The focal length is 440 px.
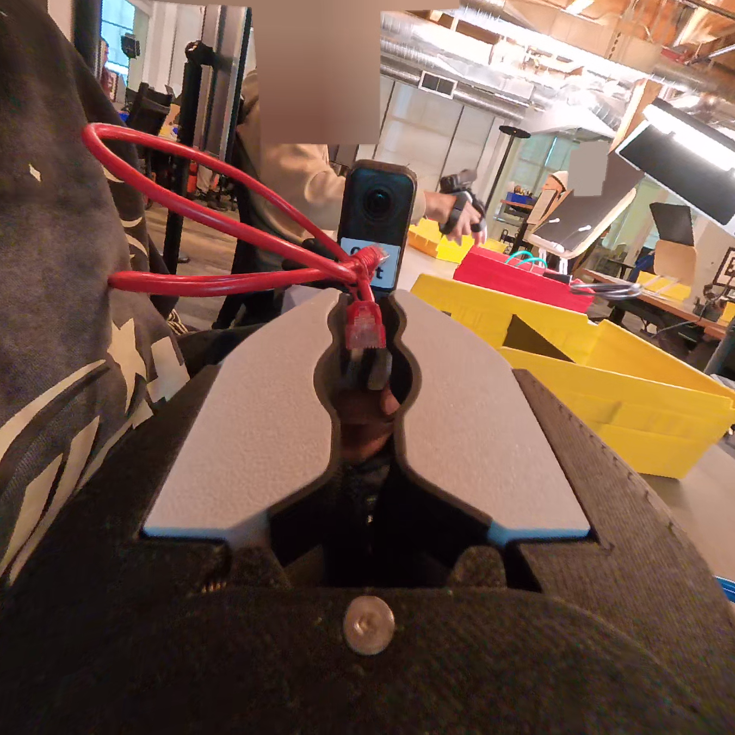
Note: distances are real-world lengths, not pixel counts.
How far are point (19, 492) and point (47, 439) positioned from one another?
19 millimetres

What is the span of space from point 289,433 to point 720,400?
1.514ft

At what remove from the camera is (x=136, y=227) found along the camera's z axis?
0.296 metres

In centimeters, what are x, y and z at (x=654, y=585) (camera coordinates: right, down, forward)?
(3.8, 2.8, 6.1)

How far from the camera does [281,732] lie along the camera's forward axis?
1.82 inches

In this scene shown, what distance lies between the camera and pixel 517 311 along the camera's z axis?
0.551 m

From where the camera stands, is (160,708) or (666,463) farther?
(666,463)

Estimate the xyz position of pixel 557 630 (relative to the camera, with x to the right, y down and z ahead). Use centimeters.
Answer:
(2.1, 2.9, 5.3)

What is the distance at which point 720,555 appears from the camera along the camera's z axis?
14.39 inches

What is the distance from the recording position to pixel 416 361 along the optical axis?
0.319 ft

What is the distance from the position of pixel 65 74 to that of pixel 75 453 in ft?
0.688

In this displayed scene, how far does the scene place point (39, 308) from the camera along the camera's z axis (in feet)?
0.557

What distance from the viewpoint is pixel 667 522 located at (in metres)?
0.068

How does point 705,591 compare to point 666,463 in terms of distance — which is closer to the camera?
point 705,591

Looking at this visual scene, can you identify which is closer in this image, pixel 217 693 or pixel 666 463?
pixel 217 693

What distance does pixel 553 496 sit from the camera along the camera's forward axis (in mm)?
71

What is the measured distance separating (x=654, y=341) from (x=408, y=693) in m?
4.833

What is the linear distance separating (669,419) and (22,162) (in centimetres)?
49.9

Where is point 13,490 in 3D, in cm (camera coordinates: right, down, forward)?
(-11.1, 3.7, 14.3)

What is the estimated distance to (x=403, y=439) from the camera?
0.080 m

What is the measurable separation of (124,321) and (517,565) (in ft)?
0.664
